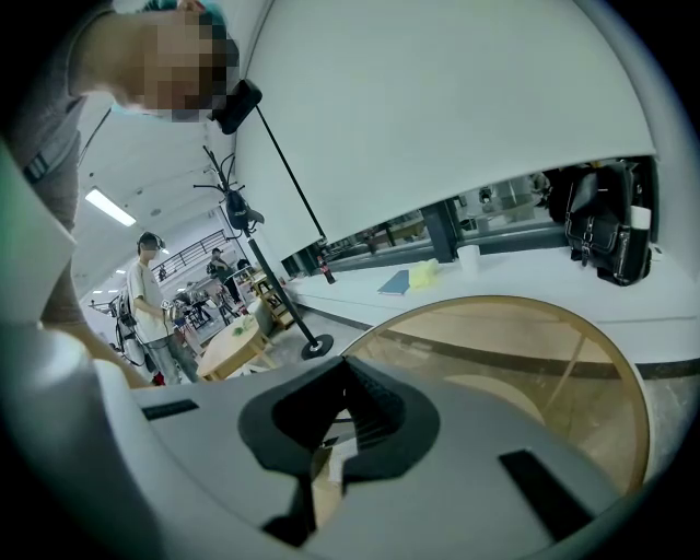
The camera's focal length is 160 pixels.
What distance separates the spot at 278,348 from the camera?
The spot at 278,348 sits about 1.56 m away.
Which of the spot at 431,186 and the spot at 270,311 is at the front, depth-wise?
It's the spot at 431,186.
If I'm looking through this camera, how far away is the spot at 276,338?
Somewhere near 1.80 m.
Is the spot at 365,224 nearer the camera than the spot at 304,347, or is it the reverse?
The spot at 365,224 is nearer the lens.
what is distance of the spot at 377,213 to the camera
Maybe 0.81 m.
